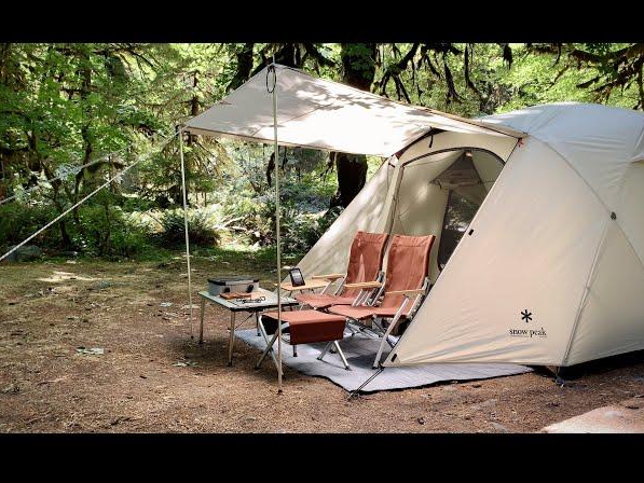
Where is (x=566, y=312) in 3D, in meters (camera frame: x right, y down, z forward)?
(1.92, 0.55, 4.72)

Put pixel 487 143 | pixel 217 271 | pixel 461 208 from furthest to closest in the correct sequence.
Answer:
pixel 217 271
pixel 461 208
pixel 487 143

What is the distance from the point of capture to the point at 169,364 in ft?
16.2

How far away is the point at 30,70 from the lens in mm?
10795

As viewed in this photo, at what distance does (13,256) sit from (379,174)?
21.8 ft

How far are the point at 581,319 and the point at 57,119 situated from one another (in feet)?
28.1

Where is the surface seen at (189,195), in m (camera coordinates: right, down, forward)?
(-3.13, -1.08, 14.20)

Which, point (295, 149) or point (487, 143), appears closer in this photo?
point (487, 143)

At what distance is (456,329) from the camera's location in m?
4.81

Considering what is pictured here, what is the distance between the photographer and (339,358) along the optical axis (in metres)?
5.17

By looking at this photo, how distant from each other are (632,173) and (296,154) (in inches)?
464

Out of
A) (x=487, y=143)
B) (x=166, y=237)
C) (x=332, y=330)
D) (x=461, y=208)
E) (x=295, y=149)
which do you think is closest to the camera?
(x=332, y=330)

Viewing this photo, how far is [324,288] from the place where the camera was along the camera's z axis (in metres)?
6.74

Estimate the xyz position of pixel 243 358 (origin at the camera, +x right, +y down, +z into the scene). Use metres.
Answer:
(-0.68, 1.01, 5.21)

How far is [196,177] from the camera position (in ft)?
41.9

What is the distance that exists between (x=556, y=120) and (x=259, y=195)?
33.5ft

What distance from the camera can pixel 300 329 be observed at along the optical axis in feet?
14.8

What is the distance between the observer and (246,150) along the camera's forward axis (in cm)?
1774

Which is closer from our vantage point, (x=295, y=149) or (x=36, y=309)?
(x=36, y=309)

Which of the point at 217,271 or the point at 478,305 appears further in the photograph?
the point at 217,271

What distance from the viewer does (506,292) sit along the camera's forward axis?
4.85 m

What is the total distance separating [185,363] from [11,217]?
7.28 metres

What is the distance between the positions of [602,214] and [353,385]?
247 cm
